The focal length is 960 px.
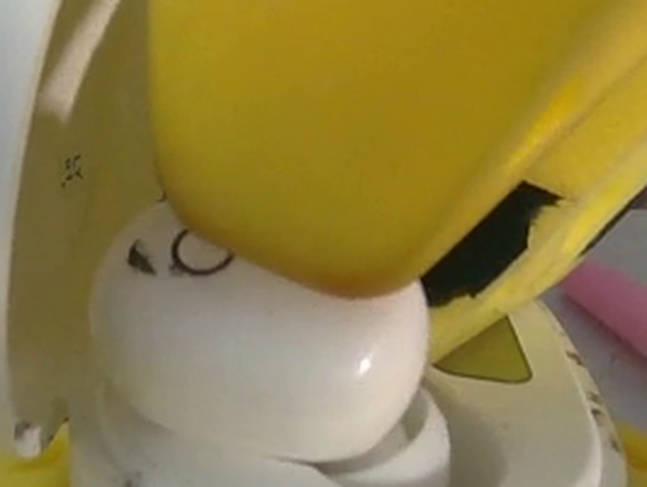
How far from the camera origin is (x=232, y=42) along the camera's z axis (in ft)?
0.156

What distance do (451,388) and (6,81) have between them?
3.9cm

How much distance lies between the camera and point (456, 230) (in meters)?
0.050

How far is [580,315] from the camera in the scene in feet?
1.584

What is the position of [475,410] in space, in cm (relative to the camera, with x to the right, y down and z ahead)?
(1.0, 1.1, 6.6)

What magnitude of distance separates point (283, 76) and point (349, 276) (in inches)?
0.46

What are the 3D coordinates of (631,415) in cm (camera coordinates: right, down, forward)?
(13.1, 7.2, 41.6)

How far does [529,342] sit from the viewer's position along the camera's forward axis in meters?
0.079

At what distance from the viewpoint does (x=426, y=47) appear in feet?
0.143

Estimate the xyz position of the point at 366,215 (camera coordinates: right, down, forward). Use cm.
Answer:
(0.2, -0.1, 4.9)

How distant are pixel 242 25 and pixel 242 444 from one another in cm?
2.5

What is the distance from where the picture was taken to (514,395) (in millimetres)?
69

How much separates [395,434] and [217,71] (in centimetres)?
2.6

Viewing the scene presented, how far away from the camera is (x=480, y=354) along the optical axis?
0.251 ft

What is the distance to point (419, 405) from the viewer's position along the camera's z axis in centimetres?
6.4

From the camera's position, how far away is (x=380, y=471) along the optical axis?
0.060 meters
